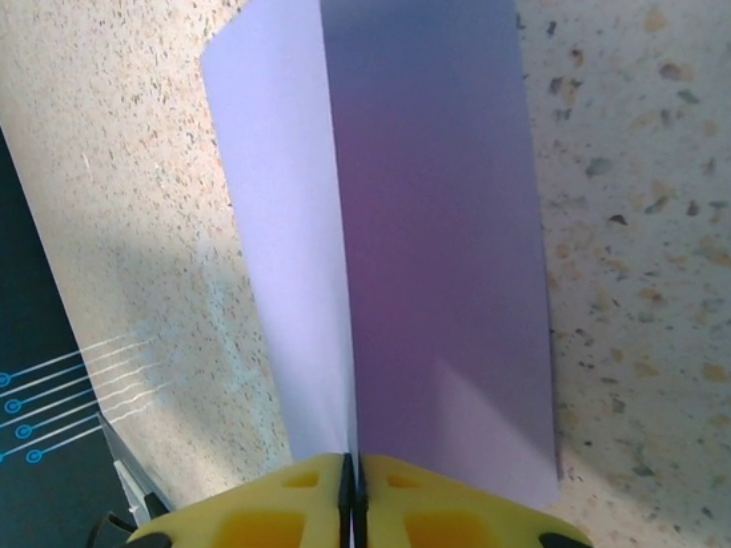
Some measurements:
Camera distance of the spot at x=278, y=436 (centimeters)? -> ~20.5 cm.
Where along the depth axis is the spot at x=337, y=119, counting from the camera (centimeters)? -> ~10.2 cm.
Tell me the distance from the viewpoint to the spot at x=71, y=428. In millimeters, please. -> ~646 mm.
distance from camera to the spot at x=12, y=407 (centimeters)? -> ~60.7 cm.
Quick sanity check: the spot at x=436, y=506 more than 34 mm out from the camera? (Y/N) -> Y.
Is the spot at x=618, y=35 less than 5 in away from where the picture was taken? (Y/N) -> Y.
